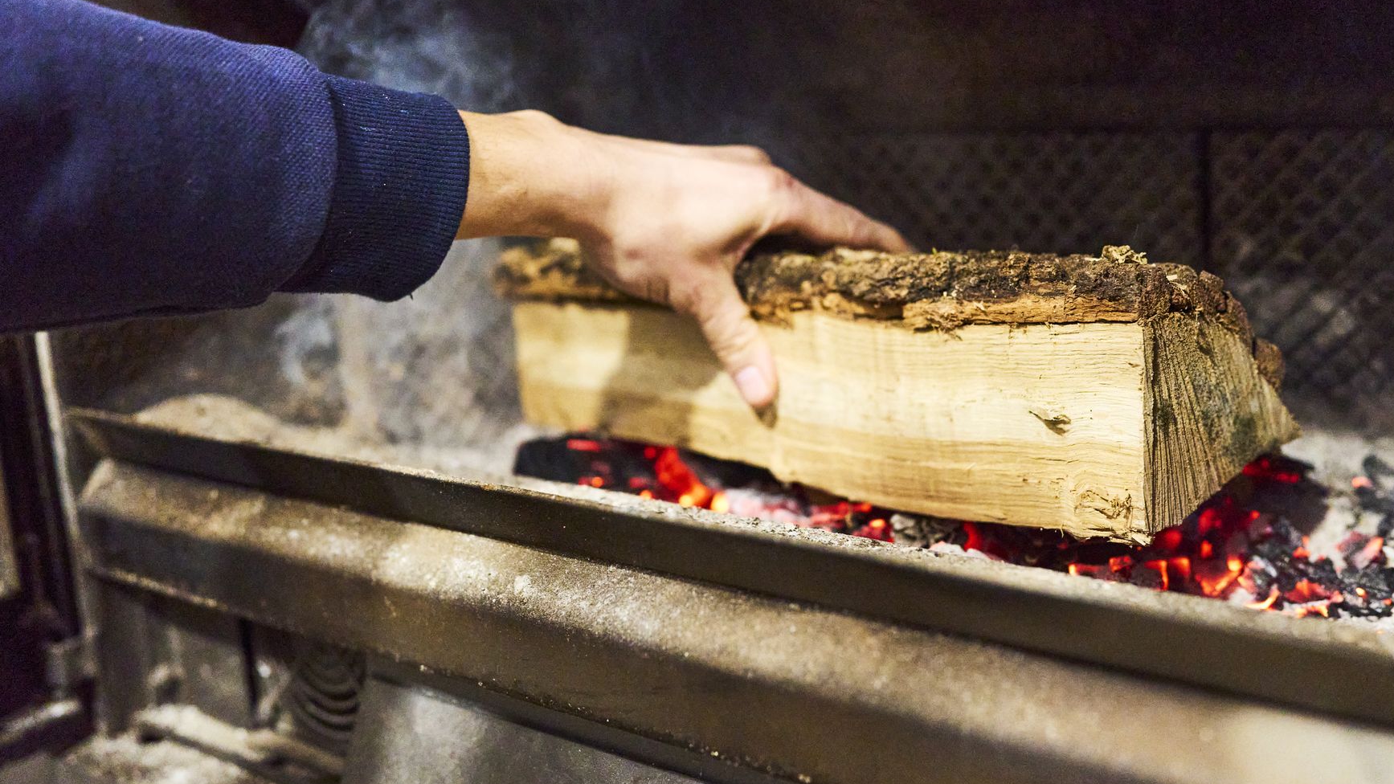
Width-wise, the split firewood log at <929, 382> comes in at 11.4 cm.
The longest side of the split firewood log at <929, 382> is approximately 34.3 cm.
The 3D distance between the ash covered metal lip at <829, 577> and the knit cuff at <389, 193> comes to 23.1 cm.
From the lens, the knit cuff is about 57.4 cm away.
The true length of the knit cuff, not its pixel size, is 8.3 cm.
